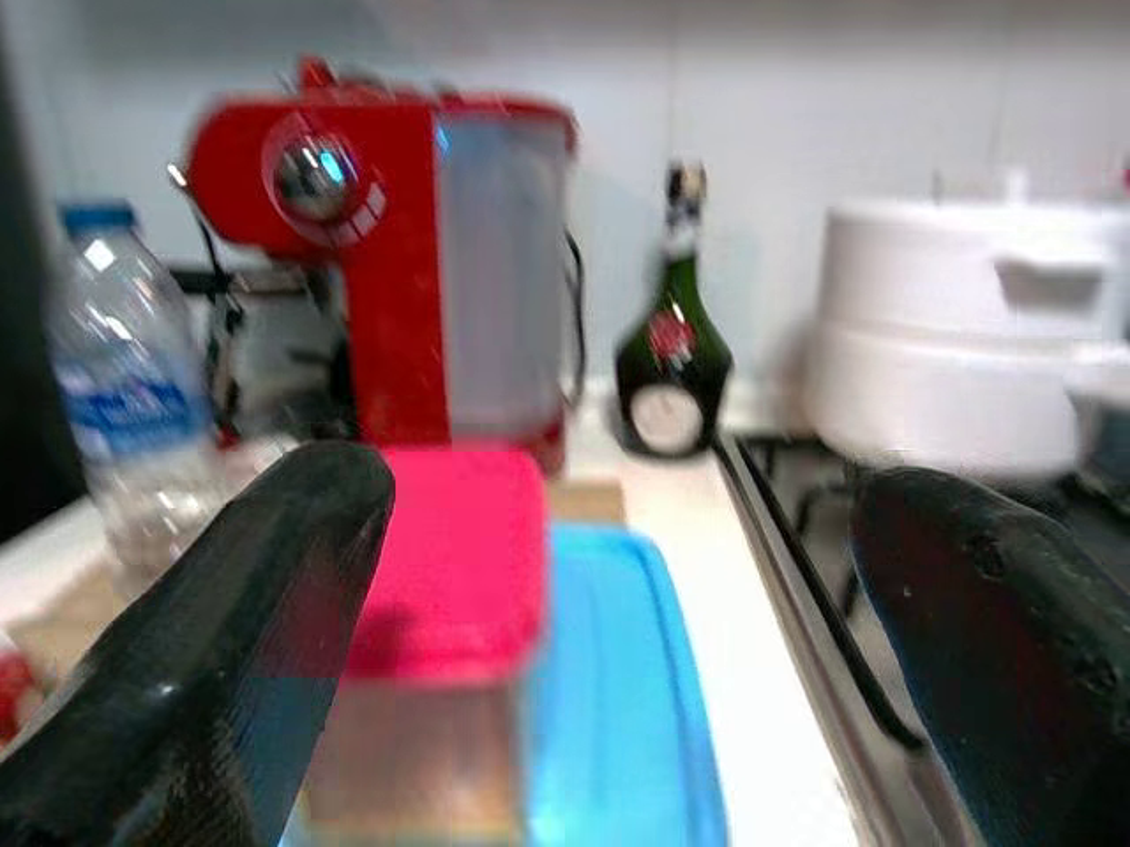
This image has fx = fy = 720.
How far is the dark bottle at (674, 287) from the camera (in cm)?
54.0
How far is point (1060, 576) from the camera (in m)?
0.07
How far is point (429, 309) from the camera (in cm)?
44.5
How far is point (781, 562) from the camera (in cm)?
41.7
